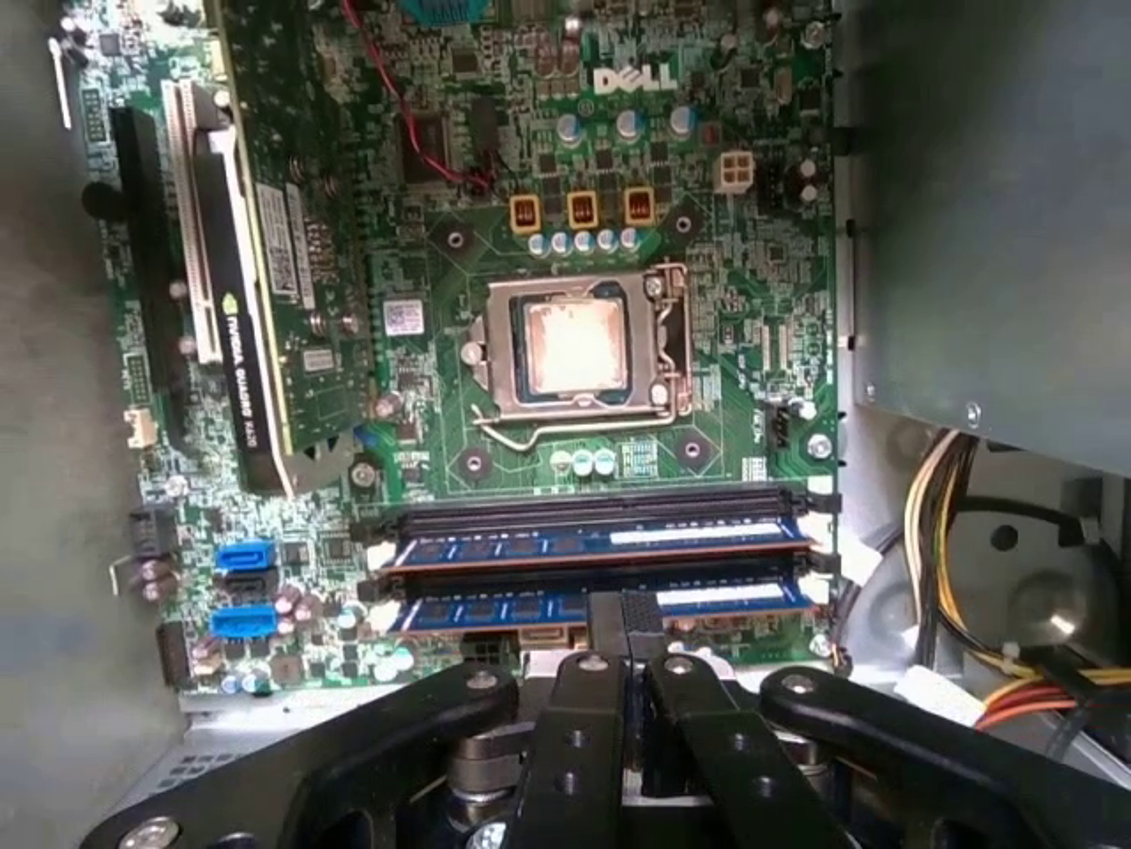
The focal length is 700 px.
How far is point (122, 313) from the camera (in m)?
0.237
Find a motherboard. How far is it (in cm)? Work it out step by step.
Position in the image: (456, 260)
Edges: (120, 347), (832, 340)
Apparent size = √((832 - 120)² + (347 - 340)²) = 712 px
True size ≈ 24.3 cm
Distance from the camera = focal length · true size / apparent size = 700 · 24.3 / 712 = 23.9 cm
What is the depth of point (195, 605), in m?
0.252
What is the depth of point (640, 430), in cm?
23.9
